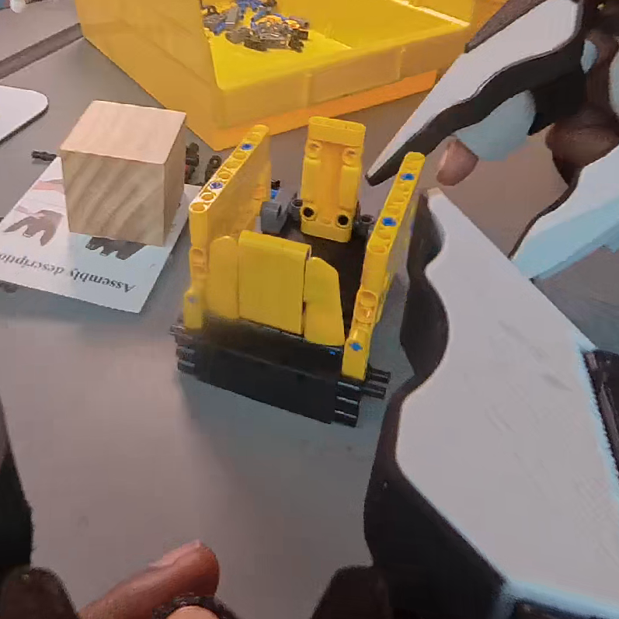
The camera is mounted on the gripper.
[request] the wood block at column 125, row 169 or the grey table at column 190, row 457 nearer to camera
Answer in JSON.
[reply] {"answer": "grey table"}
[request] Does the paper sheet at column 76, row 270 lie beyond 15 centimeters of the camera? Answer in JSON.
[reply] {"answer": true}
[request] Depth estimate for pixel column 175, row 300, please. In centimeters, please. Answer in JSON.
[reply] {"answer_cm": 29.1}
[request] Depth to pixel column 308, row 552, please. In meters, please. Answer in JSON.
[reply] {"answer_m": 0.211}
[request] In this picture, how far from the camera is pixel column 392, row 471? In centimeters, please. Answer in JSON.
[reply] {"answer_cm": 7.7}
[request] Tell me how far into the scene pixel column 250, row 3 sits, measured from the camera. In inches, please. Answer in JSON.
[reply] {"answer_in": 23.7}
